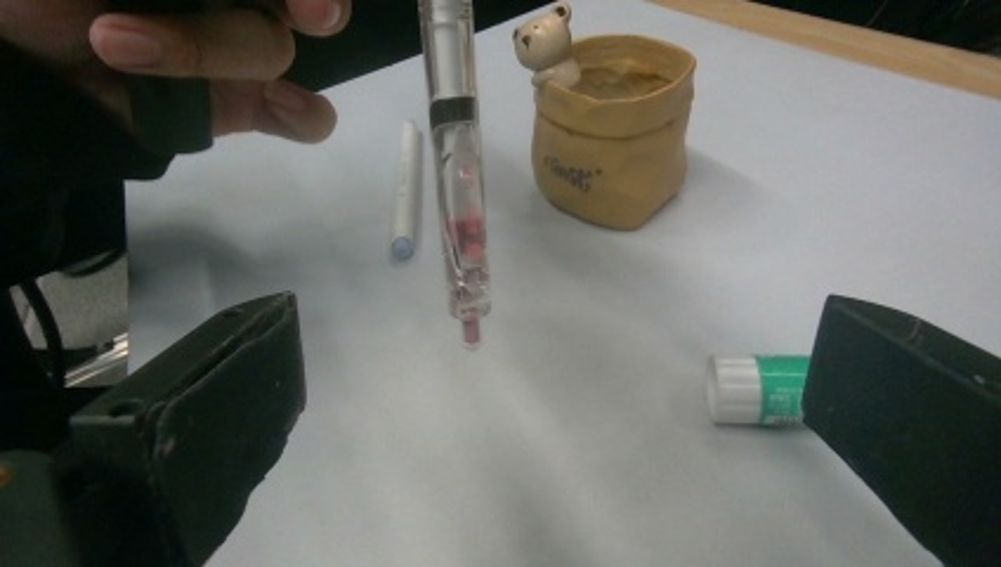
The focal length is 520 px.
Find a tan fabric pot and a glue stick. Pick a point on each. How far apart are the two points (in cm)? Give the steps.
Tan fabric pot: at (610, 161), depth: about 24.7 cm
Glue stick: at (756, 383), depth: about 17.7 cm
Offset in the image plane: about 10.0 cm
Depth offset = 24.7 - 17.7 = 7.0 cm
Distance = sqrt(offset in the image plane^2 + depth offset^2) = sqrt(10.0^2 + 7.0^2) = 12.2 cm
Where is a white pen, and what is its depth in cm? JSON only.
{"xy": [407, 176], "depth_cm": 33.6}
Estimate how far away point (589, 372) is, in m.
0.219
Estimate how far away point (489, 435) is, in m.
0.206
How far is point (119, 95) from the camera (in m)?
0.190
